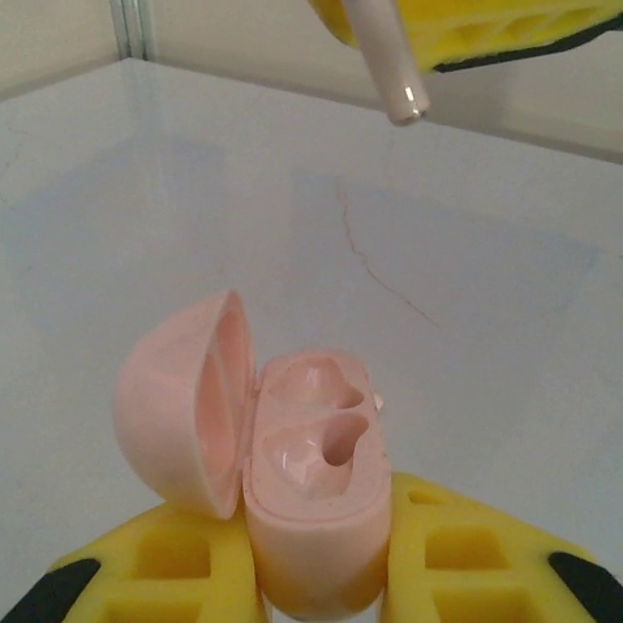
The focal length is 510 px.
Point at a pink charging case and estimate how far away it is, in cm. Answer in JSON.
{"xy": [201, 459], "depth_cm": 6.2}
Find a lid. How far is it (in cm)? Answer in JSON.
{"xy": [187, 378], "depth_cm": 6.6}
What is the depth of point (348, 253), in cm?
35.1
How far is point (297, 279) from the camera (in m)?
0.33
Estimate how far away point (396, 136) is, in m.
0.51
